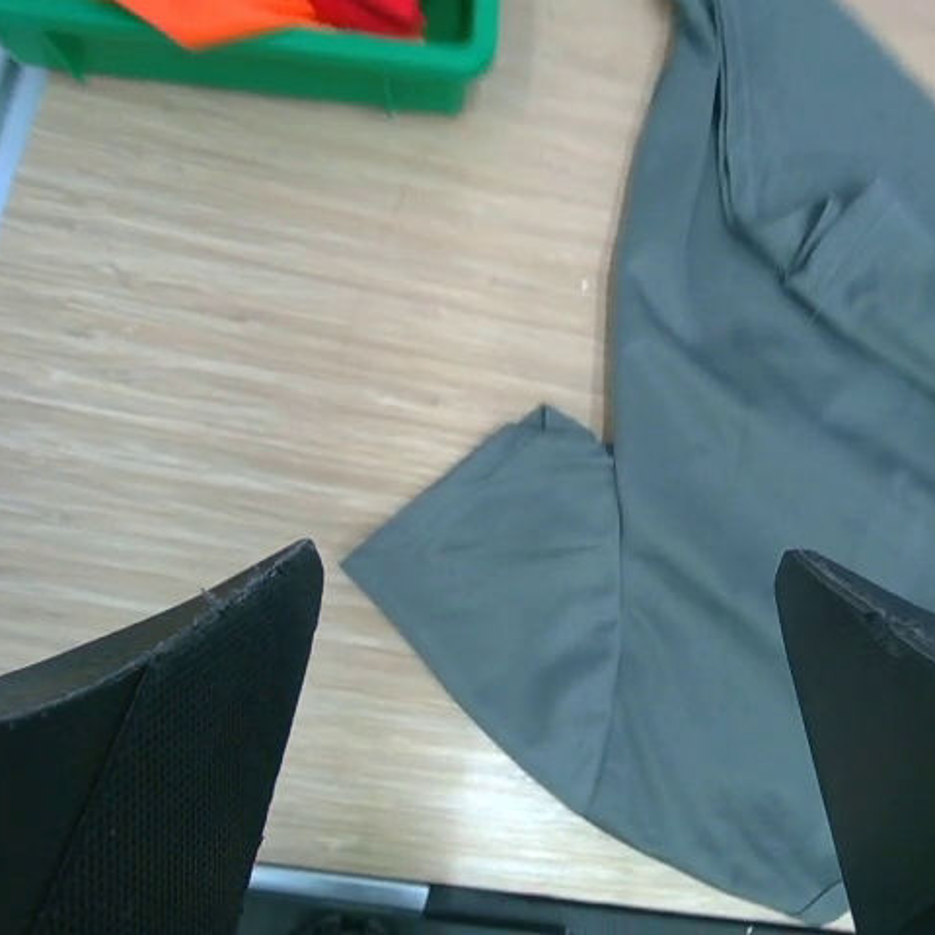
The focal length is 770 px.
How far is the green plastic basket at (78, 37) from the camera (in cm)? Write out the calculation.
Actual size ≈ 22.8 cm
Edges: (12, 56), (493, 56)
Apparent size = 493 − 12 = 481 px
Depth = focal length × actual size ÷ apparent size = 770 × 22.8 ÷ 481 = 36.5 cm
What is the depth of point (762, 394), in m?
0.41
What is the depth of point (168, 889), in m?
0.09
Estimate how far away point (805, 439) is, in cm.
40.6
